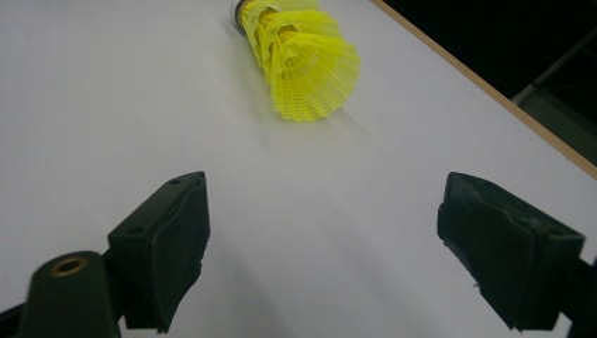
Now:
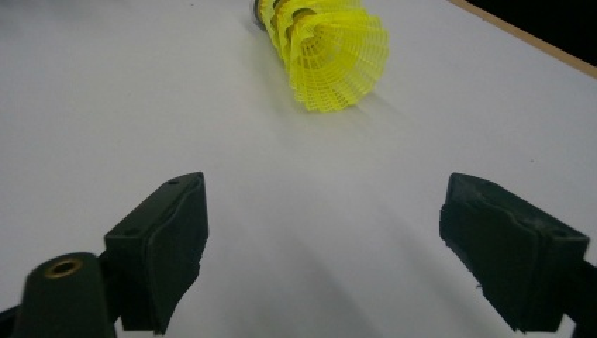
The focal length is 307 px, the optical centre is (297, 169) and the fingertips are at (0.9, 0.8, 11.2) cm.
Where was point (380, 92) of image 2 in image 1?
[347, 108]
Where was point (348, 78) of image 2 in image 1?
[320, 92]
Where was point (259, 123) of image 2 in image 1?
[239, 127]
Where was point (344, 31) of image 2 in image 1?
[321, 50]
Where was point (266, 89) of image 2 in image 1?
[245, 94]
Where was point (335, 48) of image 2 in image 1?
[311, 64]
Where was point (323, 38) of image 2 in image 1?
[300, 53]
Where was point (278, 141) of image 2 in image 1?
[256, 146]
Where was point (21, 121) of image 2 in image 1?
out of view
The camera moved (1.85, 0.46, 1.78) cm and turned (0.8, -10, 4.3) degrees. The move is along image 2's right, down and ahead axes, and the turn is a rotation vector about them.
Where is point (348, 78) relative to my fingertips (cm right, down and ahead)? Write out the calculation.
Same point in image 1: (320, 92)
Lens distortion: small
With the camera's turn undone = (320, 92) rotated by (-0.8, 10, -4.3) degrees = (369, 91)
Disparity in x = 369 - 348 = 21 px
Pixels from centre = 369 - 297 = 72 px
Depth = (focal length * move right - pixels from centre * move ahead) / disparity = (307 * 1.85 - 72 * 1.78) / 21 = (567.95 - 128.16) / 21 = 439.79 / 21 = 20.9 cm
Right of the camera = (x - centre x) * depth / focal length = (348 - 297) * 20.9 / 307 = 3.5 cm
Down from the camera = (y - centre y) * depth / focal length = (78 - 169) * 20.9 / 307 = -6.2 cm
From the fingertips = (right, down, depth) - fingertips = (3.5, -6.2, 20.9) - (0.9, 0.8, 11.2) = (2.6, -7.0, 9.7) cm
Between the fingers? no
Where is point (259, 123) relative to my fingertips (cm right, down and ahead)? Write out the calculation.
Same point in image 1: (239, 127)
Lens distortion: small
With the camera's turn undone = (239, 127) rotated by (-0.8, 10, -4.3) degrees = (291, 134)
Disparity in x = 291 - 259 = 32 px
Pixels from centre = 291 - 297 = -6 px
Depth = (focal length * move right - pixels from centre * move ahead) / disparity = (307 * 1.85 - (-6) * 1.78) / 32 = (567.95 - (-10.68)) / 32 = 578.63 / 32 = 18.1 cm
Right of the camera = (x - centre x) * depth / focal length = (259 - 297) * 18.1 / 307 = -2.2 cm
Down from the camera = (y - centre y) * depth / focal length = (123 - 169) * 18.1 / 307 = -2.7 cm
From the fingertips = (right, down, depth) - fingertips = (-2.2, -2.7, 18.1) - (0.9, 0.8, 11.2) = (-3.1, -3.5, 6.9) cm
Between the fingers? no
